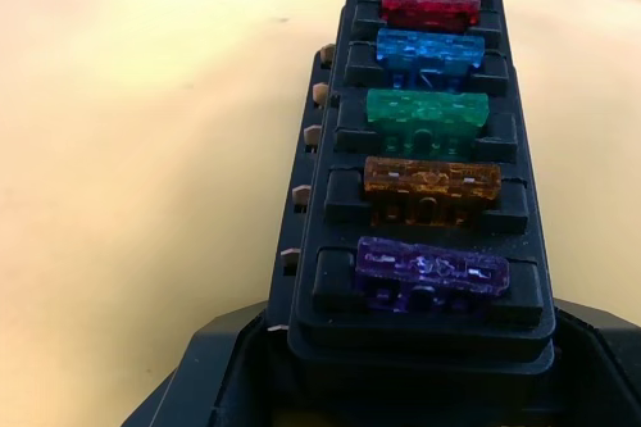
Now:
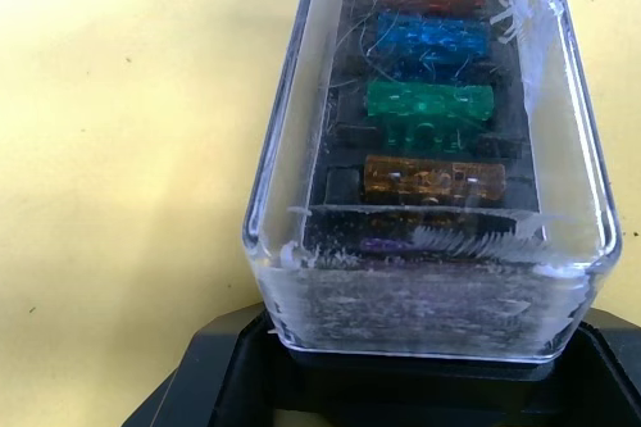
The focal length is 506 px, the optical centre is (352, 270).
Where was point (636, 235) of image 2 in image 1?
out of view
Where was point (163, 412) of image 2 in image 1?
on the gripper
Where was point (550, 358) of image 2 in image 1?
on the gripper
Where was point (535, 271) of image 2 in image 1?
moved
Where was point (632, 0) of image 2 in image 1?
out of view
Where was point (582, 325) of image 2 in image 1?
on the gripper
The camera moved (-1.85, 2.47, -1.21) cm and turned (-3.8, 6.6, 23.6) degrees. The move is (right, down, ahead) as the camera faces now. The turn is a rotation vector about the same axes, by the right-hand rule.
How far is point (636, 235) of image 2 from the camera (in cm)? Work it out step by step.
Match in image 1: out of view, so can't triangulate
Estimated depth ≈ 10.9 cm
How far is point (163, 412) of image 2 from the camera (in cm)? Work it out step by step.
Match in image 1: it moves with the camera, so can't triangulate
Estimated depth ≈ 6.1 cm
